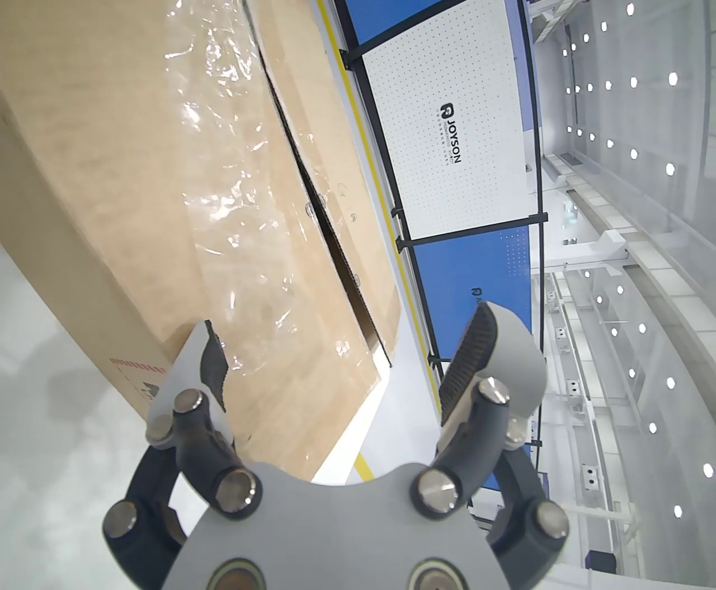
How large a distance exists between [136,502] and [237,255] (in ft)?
0.32

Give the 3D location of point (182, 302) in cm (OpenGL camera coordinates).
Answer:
(-7.2, -0.2, -11.4)

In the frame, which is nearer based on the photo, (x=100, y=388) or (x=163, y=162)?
(x=163, y=162)

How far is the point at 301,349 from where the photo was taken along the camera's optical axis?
166 millimetres

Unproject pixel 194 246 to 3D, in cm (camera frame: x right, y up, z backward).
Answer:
(-6.9, 2.3, -11.7)

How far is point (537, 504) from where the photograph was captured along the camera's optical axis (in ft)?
0.21

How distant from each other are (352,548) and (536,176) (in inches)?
94.91

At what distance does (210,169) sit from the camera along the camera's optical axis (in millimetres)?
121

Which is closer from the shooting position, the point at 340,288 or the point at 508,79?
the point at 340,288

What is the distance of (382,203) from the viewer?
2.21 m

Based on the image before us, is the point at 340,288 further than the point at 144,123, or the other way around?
the point at 340,288

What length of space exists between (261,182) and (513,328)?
5.33 inches

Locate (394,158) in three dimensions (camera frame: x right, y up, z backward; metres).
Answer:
(0.357, 1.170, -2.210)

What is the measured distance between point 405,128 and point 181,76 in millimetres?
2346

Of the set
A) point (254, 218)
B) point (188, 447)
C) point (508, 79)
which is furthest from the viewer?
point (508, 79)

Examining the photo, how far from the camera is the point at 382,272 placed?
10.83 inches

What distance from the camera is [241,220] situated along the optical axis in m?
0.13

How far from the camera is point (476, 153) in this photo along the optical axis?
192.6 centimetres

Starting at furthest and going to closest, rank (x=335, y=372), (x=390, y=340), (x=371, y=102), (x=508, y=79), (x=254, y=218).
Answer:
(x=371, y=102) → (x=508, y=79) → (x=390, y=340) → (x=335, y=372) → (x=254, y=218)

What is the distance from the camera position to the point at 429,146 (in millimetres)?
2042

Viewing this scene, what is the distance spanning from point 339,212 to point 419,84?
2.25m

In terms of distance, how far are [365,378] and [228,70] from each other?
211mm

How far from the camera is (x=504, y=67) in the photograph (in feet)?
5.18
